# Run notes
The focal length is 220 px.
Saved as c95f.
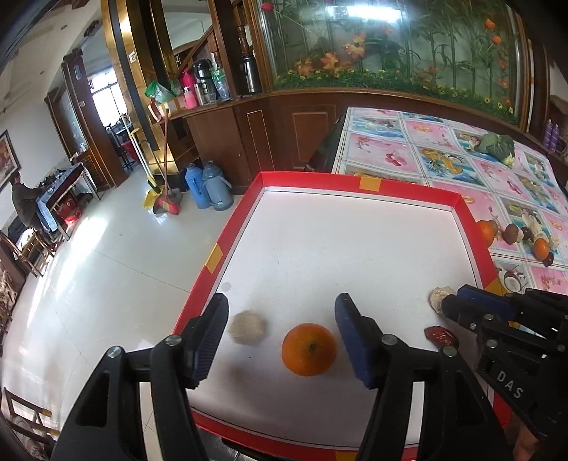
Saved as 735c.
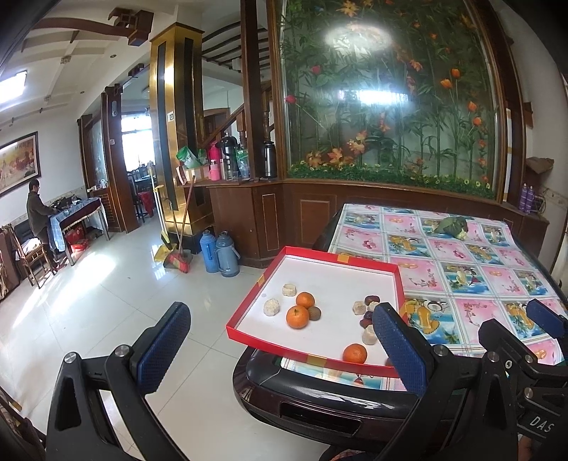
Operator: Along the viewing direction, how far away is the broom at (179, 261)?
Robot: 187.5cm or so.
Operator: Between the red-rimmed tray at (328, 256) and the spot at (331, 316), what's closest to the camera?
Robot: The spot at (331, 316).
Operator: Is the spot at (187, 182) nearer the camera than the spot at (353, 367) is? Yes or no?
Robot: No.
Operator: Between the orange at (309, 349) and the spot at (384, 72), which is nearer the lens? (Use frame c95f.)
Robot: It looks like the orange at (309, 349) is nearer.
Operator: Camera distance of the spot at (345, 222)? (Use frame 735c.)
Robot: Roughly 70.4cm.
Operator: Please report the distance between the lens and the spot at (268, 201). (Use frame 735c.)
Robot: Close to 165.6cm.
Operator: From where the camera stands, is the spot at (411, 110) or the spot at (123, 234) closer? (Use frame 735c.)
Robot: The closer one is the spot at (411, 110).
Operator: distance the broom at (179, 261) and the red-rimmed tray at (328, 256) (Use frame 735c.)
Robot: Approximately 176.0cm.
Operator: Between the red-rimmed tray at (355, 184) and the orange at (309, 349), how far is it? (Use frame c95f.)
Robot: About 19.2cm.
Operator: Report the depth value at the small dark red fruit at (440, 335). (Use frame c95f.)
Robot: Looks like 11.8cm.
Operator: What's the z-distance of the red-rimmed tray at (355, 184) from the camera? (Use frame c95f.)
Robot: Somewhere near 23.8cm.
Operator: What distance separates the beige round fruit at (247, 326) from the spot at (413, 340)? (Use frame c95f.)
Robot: It comes to 12.6cm.
